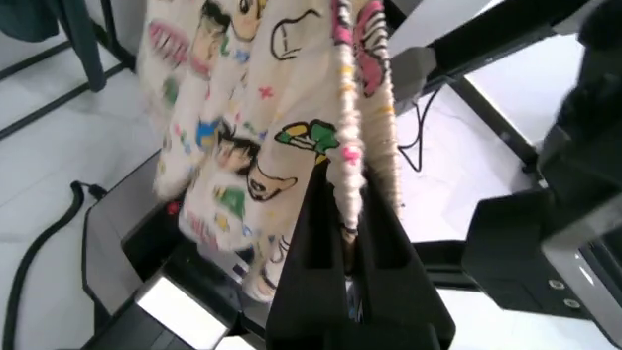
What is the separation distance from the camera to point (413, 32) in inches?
41.72

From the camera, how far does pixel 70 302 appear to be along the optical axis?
31.25 inches

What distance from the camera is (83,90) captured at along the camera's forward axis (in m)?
0.967

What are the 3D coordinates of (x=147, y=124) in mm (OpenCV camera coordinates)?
(-516, -160, 1013)

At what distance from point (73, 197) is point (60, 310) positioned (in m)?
0.288

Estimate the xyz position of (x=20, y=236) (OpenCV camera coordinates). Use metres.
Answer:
(-0.726, 0.154, 0.794)

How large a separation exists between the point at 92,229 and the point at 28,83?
1.885 feet

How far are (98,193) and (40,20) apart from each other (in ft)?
1.447

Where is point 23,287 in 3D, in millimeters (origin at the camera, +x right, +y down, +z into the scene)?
(-692, 270, 765)

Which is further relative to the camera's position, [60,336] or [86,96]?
[86,96]

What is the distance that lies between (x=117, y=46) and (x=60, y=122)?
30.2 centimetres

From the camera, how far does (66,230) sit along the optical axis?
0.837 meters

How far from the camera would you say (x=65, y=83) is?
0.956 m

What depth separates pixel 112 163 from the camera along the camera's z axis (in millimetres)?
939

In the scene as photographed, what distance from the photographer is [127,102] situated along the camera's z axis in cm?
101.7

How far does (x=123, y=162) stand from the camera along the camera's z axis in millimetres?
954

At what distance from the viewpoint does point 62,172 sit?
87.8cm

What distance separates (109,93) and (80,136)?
165 mm

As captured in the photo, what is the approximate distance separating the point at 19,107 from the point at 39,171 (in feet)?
0.645

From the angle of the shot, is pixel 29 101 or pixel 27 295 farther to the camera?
pixel 29 101

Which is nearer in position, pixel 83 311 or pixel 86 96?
pixel 83 311
